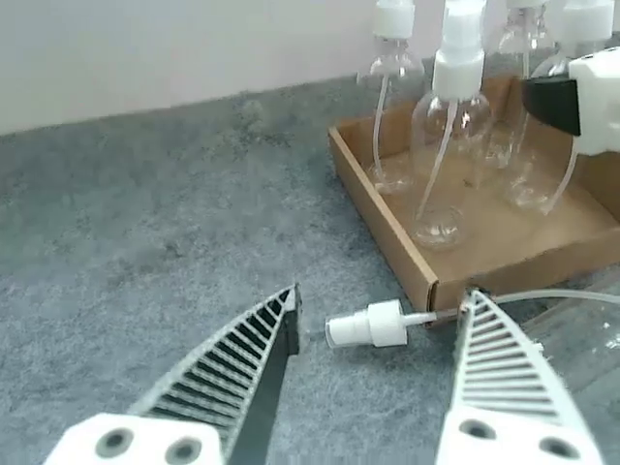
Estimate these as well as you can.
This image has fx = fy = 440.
- Compute the depth of the spot at pixel x=580, y=144 in camera coordinates. Tell me briefly.
- The depth is 0.191 m.
- Need the closer of the spot at pixel x=507, y=368 and the spot at pixel x=520, y=67 to the camera. Tell me briefly.
- Closer: the spot at pixel x=507, y=368
- depth of the spot at pixel x=519, y=294
Tell me briefly.
- Depth: 0.232 m.
- Distance from camera to the spot at pixel x=134, y=244 minus distance to the spot at pixel x=124, y=381: what is it? Tell me briefly.
- By about 0.072 m.
- What's the depth of the spot at pixel x=201, y=247 in this frame? Tell me briefly.
- Looks like 0.303 m.
- If you stretched a string from the spot at pixel x=519, y=294 straight to the spot at pixel x=201, y=247, how long would it be? Tell me briefly.
- They're about 0.201 m apart.
- how far the spot at pixel x=507, y=368 from the spot at pixel x=580, y=144
Tell me briefly.
- Approximately 0.139 m.
